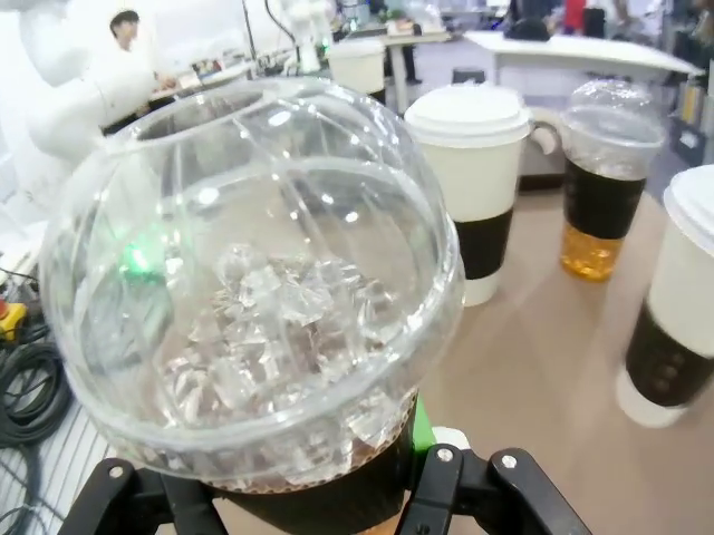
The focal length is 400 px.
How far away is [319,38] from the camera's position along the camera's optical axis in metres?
2.16

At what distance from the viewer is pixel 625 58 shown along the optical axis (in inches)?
53.31

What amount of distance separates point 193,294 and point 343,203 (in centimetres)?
3.6

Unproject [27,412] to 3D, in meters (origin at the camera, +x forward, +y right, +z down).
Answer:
(0.455, -0.518, 0.212)

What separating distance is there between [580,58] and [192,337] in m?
1.94

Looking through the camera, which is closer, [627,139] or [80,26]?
[627,139]

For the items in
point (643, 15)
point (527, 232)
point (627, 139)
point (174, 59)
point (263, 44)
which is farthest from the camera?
point (643, 15)

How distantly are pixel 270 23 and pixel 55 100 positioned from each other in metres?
1.99

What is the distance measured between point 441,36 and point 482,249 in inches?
77.41

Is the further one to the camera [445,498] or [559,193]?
[559,193]

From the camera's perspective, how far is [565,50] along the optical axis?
55.50 inches

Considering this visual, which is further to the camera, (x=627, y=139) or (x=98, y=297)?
(x=627, y=139)

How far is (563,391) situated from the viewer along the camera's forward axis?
10.25 inches

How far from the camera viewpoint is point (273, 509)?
0.299 ft

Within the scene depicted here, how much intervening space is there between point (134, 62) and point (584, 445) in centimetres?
81.0

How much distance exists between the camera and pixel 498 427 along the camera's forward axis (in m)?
0.25

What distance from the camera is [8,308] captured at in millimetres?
612

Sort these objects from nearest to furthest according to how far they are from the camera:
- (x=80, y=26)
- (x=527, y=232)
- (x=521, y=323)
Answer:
(x=521, y=323), (x=527, y=232), (x=80, y=26)

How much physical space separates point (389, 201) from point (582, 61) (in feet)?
6.26

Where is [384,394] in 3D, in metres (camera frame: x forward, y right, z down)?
(0.074, 0.005, 0.022)

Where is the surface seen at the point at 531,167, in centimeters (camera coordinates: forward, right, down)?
(51.7, 24.4, -15.4)

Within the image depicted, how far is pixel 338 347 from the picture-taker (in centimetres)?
7.4

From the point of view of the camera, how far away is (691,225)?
141 millimetres
